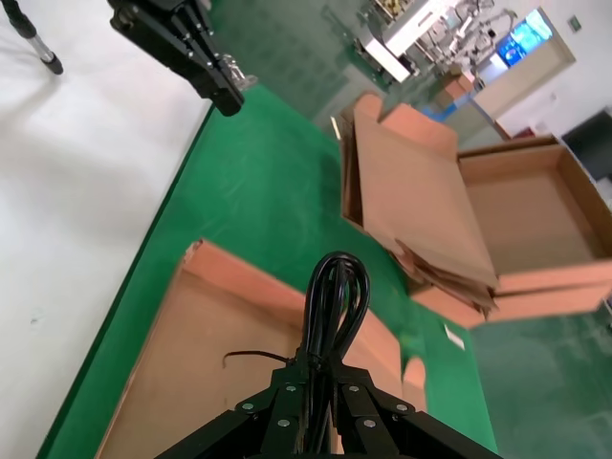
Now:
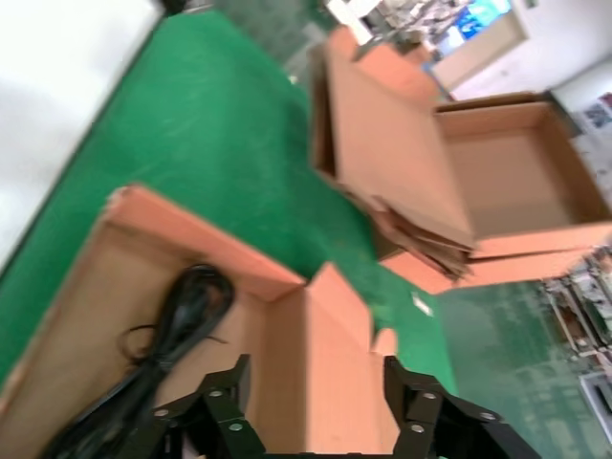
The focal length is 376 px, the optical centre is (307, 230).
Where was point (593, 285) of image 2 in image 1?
out of view
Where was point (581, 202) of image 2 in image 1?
[602, 237]
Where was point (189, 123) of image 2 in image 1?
[241, 184]
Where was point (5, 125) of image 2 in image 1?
[112, 199]
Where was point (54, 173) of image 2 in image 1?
[144, 232]
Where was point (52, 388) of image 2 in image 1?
[147, 392]
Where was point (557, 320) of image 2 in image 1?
out of view
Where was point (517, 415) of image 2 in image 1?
out of view
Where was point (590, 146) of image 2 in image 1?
out of view
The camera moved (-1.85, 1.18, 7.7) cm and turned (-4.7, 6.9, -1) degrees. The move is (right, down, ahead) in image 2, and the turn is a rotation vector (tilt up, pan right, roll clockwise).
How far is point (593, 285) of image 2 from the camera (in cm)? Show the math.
In image 1: out of view, so can't triangulate
Depth ≈ 437.9 cm
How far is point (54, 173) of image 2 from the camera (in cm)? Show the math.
In image 1: (144, 232)
Lens distortion: small
Corrected for the turn = (144, 232) rotated by (4.7, -6.9, 1) degrees = (87, 197)
Parallax in x = 87 − 54 = 33 px
Pixels from centre = 87 − 307 = -220 px
Depth = (focal length × move right − pixels from centre × move ahead) / parallax = (376 × (-1.85) − (-220) × 7.7) / 33 = (-695.6 − (-1694)) / 33 = 998.4 / 33 = 30.3 cm
